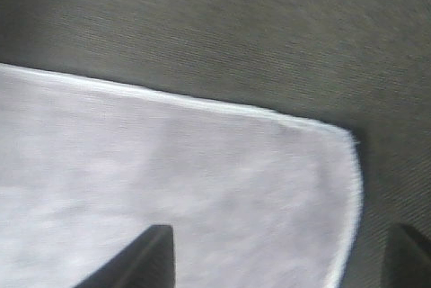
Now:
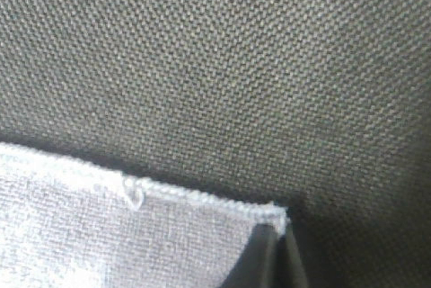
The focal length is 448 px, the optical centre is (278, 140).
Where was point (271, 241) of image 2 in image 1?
on the gripper
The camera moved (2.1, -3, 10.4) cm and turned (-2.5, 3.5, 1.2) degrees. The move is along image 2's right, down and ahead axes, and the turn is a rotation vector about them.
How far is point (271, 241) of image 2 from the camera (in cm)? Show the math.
Same point in image 1: it moves with the camera, so can't triangulate
Estimated depth: about 10.4 cm
